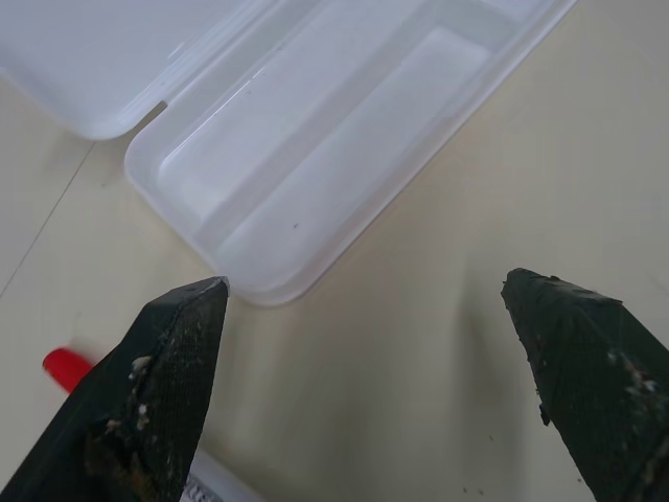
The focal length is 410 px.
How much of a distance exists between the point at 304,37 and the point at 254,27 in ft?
0.08

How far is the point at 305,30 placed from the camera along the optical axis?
192 millimetres

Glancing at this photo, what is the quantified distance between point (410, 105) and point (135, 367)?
14.2 centimetres

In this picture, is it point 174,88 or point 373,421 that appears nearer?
point 373,421

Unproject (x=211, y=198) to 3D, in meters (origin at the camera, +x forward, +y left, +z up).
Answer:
(0.171, 0.051, 0.022)

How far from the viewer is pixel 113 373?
2.44 inches

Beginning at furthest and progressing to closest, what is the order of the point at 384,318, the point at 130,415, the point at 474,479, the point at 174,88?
the point at 174,88
the point at 384,318
the point at 474,479
the point at 130,415

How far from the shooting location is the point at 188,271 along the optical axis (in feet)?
0.54

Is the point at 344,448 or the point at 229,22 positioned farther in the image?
the point at 229,22

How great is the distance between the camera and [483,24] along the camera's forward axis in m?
0.17

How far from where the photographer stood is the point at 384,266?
14.9 cm

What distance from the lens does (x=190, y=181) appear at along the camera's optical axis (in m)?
0.18

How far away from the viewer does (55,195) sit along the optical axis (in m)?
0.19

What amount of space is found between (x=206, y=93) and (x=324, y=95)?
5.2 centimetres

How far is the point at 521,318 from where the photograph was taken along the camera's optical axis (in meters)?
0.09

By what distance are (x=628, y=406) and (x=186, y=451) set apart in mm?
73

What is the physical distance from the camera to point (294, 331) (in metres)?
0.15

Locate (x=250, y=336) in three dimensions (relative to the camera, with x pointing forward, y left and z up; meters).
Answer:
(0.150, 0.030, -0.030)

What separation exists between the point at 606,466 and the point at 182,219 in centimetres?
15.8

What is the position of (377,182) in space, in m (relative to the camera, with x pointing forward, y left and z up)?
(0.158, -0.017, 0.026)

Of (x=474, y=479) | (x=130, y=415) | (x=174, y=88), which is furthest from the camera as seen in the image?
(x=174, y=88)

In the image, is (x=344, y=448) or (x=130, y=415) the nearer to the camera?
(x=130, y=415)

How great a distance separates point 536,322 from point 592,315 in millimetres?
16
